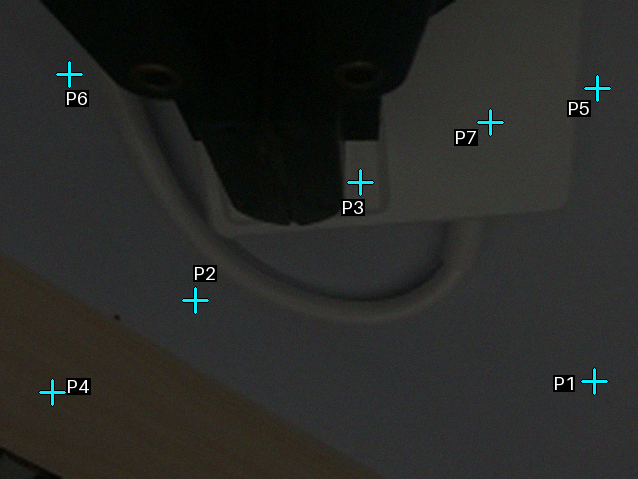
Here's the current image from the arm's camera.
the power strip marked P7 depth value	0.130 m
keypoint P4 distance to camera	0.220 m
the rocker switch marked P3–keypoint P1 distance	0.114 m
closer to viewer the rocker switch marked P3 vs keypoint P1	the rocker switch marked P3
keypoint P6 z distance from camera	0.154 m
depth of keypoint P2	0.181 m
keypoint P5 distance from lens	0.151 m
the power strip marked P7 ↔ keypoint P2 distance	0.099 m
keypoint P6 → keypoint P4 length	0.119 m
